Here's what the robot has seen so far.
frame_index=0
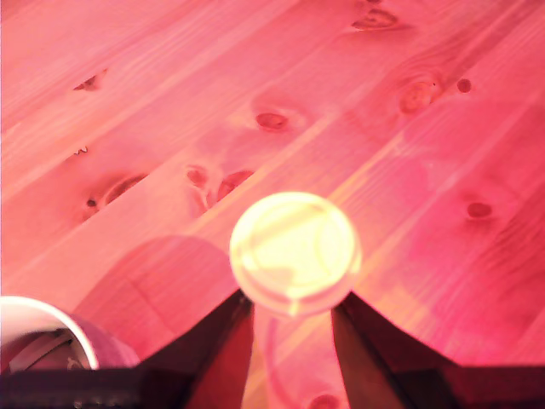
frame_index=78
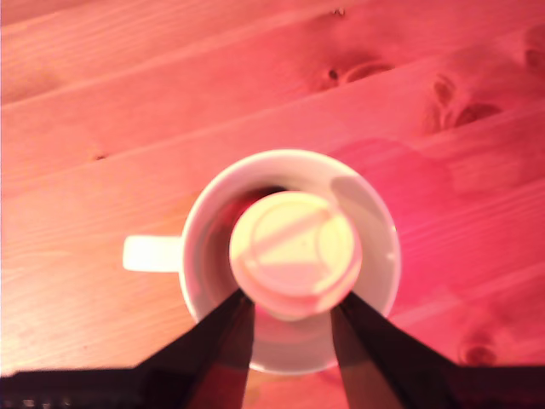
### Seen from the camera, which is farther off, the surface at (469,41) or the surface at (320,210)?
The surface at (469,41)

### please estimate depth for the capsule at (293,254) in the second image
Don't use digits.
Ten centimetres

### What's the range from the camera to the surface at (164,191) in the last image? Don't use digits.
Twenty-two centimetres

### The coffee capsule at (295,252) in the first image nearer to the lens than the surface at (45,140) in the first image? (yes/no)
Yes

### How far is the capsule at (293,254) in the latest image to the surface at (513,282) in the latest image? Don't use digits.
Nineteen centimetres

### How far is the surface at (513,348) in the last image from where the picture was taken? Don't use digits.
Twenty-two centimetres

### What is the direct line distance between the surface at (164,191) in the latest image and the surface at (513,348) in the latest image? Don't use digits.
Twenty-two centimetres

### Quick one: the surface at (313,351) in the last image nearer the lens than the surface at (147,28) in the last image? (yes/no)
Yes

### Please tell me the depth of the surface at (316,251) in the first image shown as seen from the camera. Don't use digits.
Ten centimetres

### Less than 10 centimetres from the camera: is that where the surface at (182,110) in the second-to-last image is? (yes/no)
No

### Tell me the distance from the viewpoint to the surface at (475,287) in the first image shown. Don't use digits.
Twenty-four centimetres

